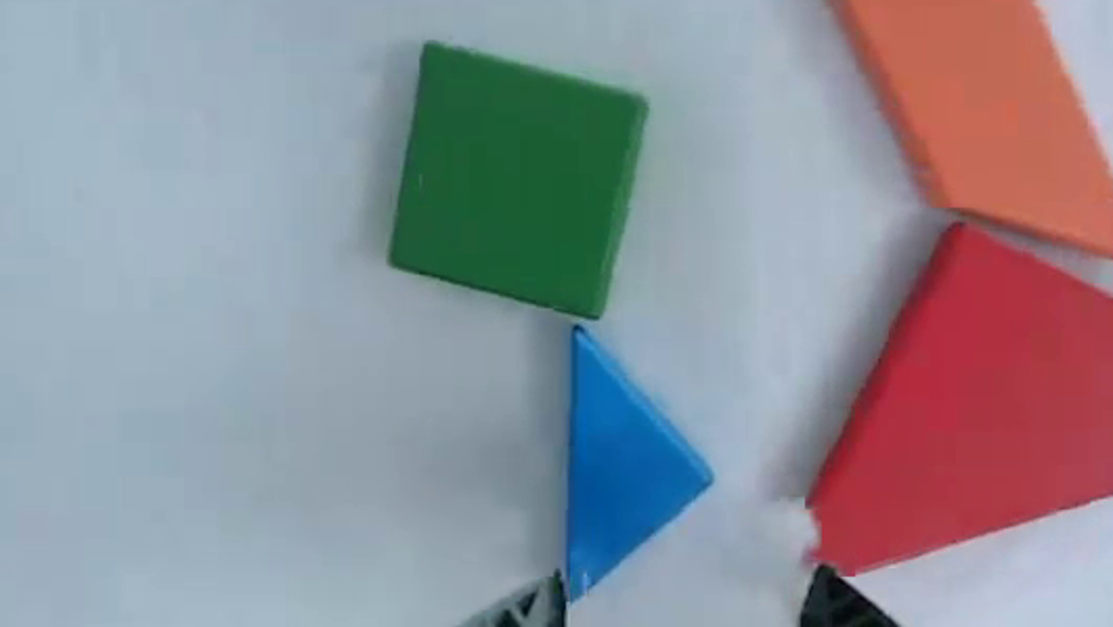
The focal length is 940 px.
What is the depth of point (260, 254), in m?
0.162
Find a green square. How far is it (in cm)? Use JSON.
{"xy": [516, 181], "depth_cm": 14.7}
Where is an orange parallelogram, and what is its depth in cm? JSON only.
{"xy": [977, 87], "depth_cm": 14.3}
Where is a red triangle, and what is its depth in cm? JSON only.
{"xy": [1040, 412], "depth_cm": 15.1}
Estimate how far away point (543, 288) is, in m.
0.151
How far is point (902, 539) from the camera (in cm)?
15.7
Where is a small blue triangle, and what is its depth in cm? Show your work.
Location: (621, 464)
Endpoints: (569, 463), (707, 467)
Size in the image = sqrt((707 - 569)^2 + (467 - 463)^2) = 138 px
True size ≈ 2.4 cm
Depth = focal length * true size / size in the image = 940 * 2.4 / 138 = 16.3 cm
